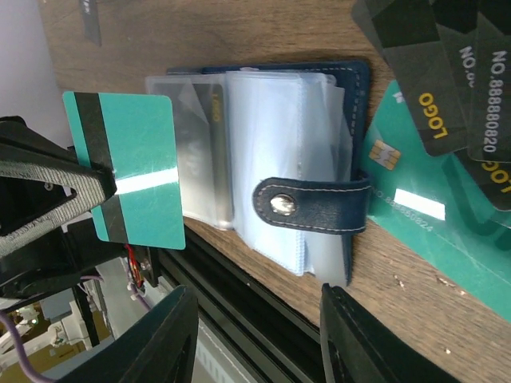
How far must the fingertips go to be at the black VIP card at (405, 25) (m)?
roughly 0.100 meters

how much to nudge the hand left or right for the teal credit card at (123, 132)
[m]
My estimate is 0.065 meters to the left.

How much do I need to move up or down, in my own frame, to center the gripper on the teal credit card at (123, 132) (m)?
Estimate: 0.034 meters up.

